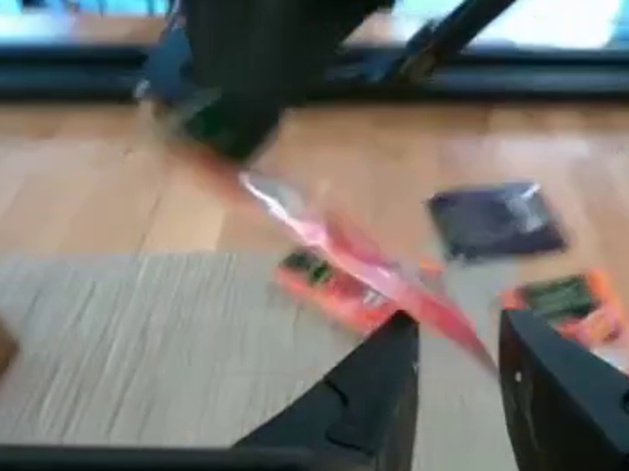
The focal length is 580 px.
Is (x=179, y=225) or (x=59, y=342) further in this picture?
(x=179, y=225)

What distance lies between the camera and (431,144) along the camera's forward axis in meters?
0.405

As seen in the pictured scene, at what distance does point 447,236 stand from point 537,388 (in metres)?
0.267

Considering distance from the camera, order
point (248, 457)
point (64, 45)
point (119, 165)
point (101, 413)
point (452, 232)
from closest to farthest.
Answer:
point (248, 457), point (101, 413), point (452, 232), point (119, 165), point (64, 45)

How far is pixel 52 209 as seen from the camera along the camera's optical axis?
38.0 cm

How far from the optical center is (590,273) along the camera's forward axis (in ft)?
1.003

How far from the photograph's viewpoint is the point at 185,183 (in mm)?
392

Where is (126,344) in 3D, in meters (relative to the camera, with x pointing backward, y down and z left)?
(-0.302, 0.055, 0.092)

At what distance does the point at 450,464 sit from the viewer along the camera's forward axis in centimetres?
24.1

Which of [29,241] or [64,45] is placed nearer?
[29,241]

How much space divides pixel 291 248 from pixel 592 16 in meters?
0.358

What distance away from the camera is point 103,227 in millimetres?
365

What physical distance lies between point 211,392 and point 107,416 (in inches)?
1.83

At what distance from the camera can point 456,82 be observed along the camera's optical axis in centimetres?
43.0

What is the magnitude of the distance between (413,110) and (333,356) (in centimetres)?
22.7

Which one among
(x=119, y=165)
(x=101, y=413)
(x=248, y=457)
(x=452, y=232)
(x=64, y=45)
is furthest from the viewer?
(x=64, y=45)

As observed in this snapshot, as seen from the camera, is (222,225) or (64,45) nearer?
(222,225)

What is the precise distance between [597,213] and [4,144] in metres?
0.406

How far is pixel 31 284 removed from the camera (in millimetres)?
336

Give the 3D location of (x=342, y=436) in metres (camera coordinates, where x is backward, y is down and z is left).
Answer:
(-0.061, 0.021, -0.003)

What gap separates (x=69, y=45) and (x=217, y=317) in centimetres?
30.6

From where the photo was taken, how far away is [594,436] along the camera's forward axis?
5.9 centimetres

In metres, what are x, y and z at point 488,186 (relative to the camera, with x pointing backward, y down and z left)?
(-0.364, -0.032, -0.114)
